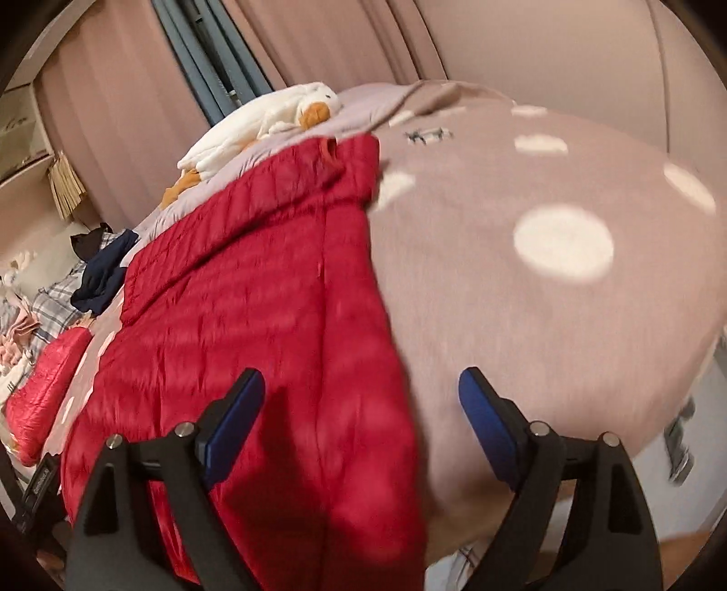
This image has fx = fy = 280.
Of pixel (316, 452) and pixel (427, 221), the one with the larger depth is pixel (427, 221).
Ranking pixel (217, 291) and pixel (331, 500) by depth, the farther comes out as pixel (217, 291).
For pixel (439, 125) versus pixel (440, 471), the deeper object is pixel (439, 125).
